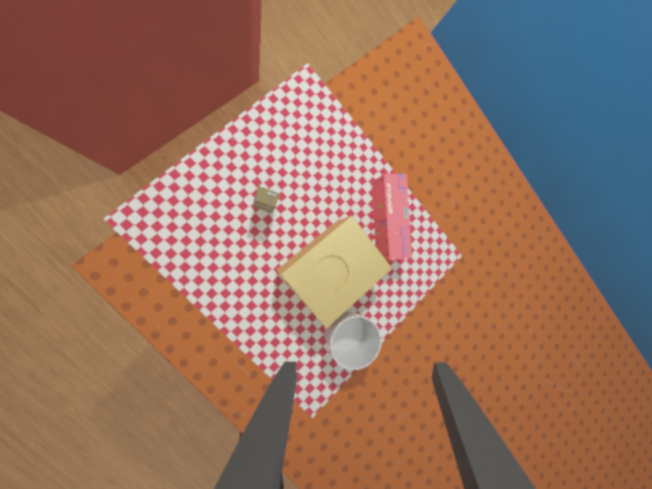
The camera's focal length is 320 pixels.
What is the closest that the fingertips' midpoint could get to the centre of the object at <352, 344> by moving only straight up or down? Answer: 7.8 cm
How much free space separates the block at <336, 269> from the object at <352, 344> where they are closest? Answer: 1.1 cm
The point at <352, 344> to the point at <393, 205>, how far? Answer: 18.3 cm
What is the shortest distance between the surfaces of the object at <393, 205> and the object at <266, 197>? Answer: 12.4 cm
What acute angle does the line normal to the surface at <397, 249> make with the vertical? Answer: 1°
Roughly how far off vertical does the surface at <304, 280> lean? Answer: 90°
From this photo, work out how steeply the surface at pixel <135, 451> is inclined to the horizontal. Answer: 0°
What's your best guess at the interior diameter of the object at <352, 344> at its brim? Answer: 5.8 cm
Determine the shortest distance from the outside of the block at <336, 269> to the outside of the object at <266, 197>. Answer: 5.6 cm
